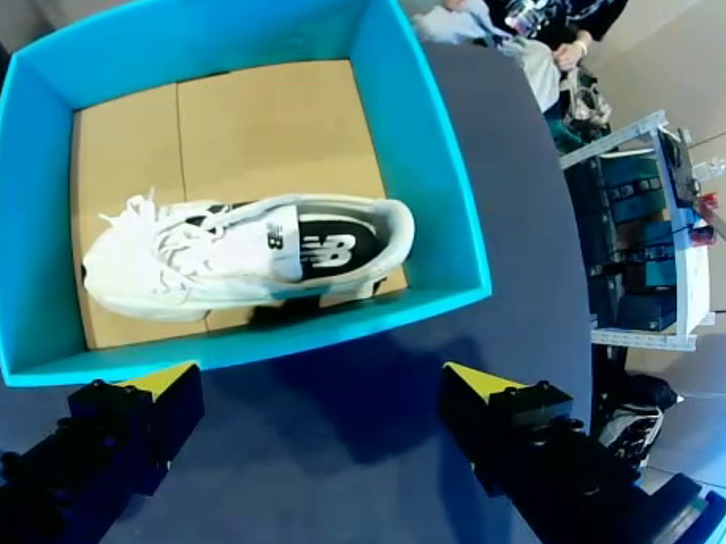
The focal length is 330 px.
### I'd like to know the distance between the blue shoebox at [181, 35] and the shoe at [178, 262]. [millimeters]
223 mm.

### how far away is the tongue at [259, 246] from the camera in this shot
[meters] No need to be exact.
0.23 m.

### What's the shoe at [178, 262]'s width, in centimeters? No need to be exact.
8 cm.

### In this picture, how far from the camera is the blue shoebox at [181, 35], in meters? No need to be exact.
0.26 m.

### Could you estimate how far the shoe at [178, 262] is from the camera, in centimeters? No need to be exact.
23 cm.

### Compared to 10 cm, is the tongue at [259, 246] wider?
No.

